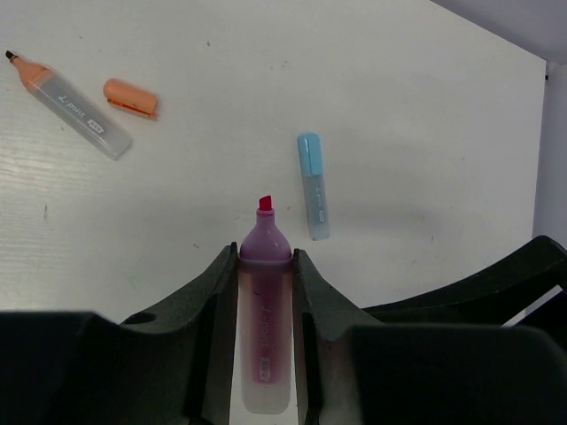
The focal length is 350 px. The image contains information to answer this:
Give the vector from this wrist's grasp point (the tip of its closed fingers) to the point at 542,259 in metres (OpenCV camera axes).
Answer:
(0.125, 0.003, 0.008)

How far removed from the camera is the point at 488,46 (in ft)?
1.741

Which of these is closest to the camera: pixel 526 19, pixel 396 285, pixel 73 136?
pixel 73 136

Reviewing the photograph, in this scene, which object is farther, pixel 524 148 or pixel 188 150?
pixel 524 148

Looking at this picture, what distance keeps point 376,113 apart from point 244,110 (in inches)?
6.98

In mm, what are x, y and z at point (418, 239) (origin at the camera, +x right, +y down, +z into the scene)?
(189, 34, 480)

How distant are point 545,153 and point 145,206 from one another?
71.0cm

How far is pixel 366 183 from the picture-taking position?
430mm

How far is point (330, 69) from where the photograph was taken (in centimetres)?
39.6

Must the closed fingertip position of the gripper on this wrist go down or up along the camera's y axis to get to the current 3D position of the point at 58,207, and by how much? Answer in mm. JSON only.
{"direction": "up", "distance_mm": 24}

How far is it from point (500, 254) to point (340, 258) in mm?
335

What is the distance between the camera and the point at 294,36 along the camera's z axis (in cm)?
37.3

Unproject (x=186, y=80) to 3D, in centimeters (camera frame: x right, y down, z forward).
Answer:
(-9.0, -12.6, 32.3)

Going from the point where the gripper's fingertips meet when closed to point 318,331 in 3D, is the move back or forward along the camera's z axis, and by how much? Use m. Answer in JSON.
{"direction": "back", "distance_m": 0.085}

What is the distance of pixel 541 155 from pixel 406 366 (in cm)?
79.7

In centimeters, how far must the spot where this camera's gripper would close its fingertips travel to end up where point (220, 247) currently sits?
20.6

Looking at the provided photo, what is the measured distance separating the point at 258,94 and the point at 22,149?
0.212 meters

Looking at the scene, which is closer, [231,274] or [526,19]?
[231,274]

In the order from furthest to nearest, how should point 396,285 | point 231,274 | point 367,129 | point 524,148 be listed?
point 524,148 > point 396,285 > point 367,129 > point 231,274

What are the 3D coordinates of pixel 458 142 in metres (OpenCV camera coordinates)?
(0.260, -0.107, 0.508)

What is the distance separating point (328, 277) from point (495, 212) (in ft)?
1.113

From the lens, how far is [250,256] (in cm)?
14.0

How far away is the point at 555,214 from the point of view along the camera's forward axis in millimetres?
630

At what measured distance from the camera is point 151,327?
2.51 inches

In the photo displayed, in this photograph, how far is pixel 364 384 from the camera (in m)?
0.036

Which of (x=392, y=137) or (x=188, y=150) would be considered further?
(x=392, y=137)

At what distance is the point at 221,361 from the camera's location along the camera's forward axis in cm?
9.9
